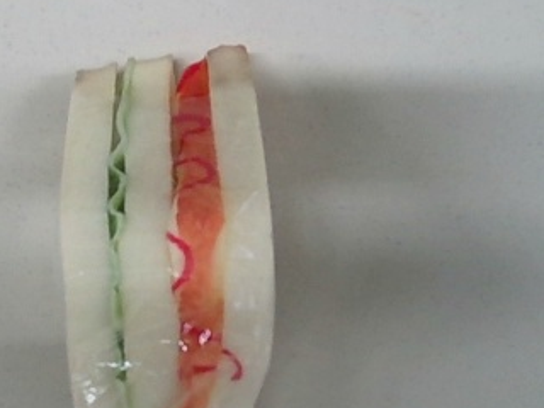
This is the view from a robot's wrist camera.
Q1. please estimate depth for the point at column 80, row 243
Roughly is fine.
A1. About 0.14 meters.

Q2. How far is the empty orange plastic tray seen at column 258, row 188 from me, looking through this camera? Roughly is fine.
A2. I'd need a view that shows the empty orange plastic tray, and this one doesn't.

Q3. What is the distance between the camera and the point at column 172, row 242? Roughly is fine.
A3. Around 0.14 meters.

Q4. What distance separates the point at column 63, row 72 from the sandwich seen at column 169, row 271? Roughly is fine.
A4. Close to 0.08 meters.

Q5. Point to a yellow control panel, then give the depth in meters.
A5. I can't find the yellow control panel in this picture.

